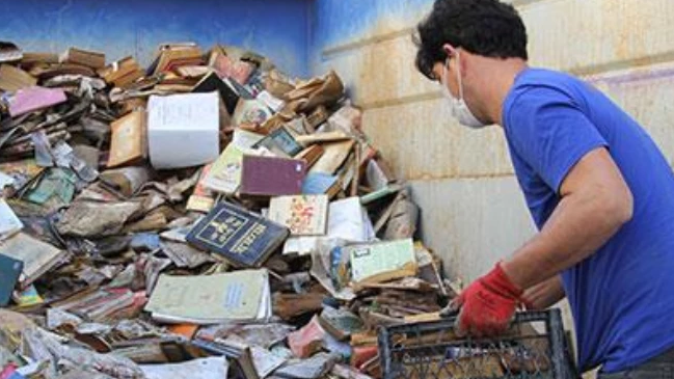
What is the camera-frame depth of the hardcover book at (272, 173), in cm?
670.7
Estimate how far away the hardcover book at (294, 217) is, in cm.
655.5
